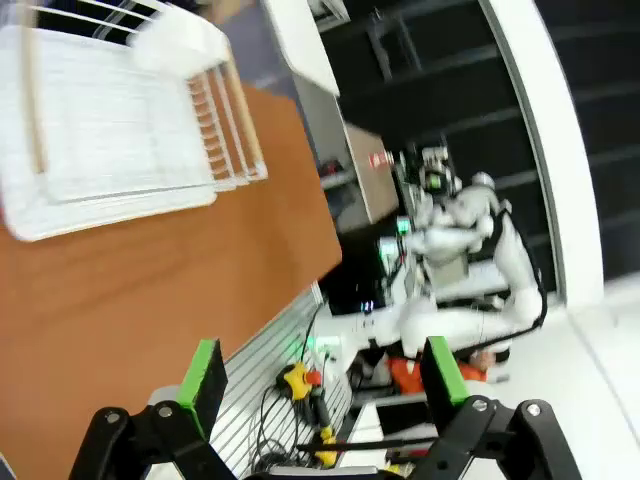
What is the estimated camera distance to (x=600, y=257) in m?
3.89

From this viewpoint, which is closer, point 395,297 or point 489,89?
point 395,297

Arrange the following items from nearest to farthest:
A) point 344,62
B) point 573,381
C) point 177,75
point 177,75, point 573,381, point 344,62

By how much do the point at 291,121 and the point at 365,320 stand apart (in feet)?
2.26

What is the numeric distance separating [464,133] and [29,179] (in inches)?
193.99

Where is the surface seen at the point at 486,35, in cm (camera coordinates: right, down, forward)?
(228.4, -287.2, 400.7)

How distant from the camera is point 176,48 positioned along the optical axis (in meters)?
0.47

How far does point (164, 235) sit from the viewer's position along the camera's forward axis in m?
0.55

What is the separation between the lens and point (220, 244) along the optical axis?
680mm

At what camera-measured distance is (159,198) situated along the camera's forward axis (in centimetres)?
55.2

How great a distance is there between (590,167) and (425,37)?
286.2cm

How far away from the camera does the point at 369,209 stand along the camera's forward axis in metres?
2.07

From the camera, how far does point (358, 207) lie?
2.92 metres

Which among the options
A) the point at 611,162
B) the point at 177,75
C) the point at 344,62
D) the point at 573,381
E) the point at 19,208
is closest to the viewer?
the point at 19,208

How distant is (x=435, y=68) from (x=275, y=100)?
165.90 inches

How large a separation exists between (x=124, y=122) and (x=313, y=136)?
3443 mm

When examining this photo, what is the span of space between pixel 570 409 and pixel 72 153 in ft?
11.86

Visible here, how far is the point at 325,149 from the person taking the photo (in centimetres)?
404.9

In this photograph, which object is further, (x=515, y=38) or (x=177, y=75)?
(x=515, y=38)

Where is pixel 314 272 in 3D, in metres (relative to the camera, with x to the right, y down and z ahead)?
(-0.014, 0.077, 1.041)

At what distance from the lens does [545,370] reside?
10.188 ft

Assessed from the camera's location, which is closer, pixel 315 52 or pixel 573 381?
pixel 315 52

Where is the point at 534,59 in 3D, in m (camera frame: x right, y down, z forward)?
(2.803, -2.425, 3.698)
